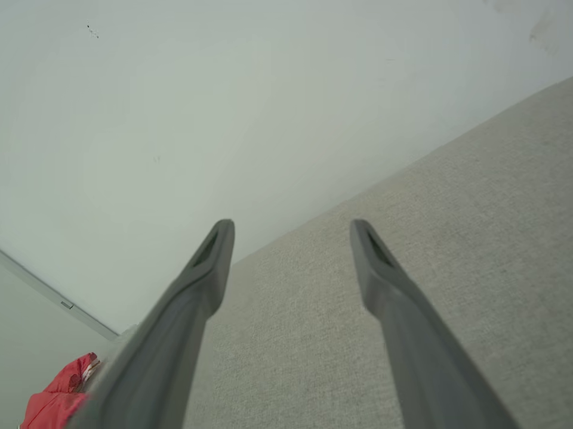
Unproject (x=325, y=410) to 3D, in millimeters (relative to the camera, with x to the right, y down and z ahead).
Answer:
(30, 153, 223)

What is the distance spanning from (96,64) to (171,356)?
28.47 inches

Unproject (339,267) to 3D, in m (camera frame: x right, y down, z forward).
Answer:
(0.062, 0.062, 0.336)

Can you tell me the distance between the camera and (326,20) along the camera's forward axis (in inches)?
20.05

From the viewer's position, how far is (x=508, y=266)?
0.219 metres

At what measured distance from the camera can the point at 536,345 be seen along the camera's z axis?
17.1 cm

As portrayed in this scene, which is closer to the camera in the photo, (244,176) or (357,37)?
(357,37)

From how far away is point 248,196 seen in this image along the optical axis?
694 mm

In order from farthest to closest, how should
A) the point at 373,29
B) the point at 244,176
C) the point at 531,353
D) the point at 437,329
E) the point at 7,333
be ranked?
the point at 7,333
the point at 244,176
the point at 373,29
the point at 531,353
the point at 437,329

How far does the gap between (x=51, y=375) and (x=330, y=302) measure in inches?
38.79

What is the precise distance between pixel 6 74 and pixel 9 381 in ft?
2.570

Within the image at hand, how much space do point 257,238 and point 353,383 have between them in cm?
54.5

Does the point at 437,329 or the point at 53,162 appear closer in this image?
the point at 437,329

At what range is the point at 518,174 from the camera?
0.282m

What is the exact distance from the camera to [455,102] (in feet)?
1.809

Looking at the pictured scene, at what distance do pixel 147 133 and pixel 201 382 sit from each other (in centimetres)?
53.2

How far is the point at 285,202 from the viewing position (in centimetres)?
69.0

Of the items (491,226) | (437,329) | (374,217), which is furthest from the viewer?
(374,217)

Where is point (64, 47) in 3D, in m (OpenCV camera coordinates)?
(-0.457, -0.343, 0.573)

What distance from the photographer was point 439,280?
0.246 m

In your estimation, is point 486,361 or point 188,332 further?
point 486,361

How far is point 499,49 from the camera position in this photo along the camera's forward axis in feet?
1.644

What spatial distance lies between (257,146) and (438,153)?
36.2cm
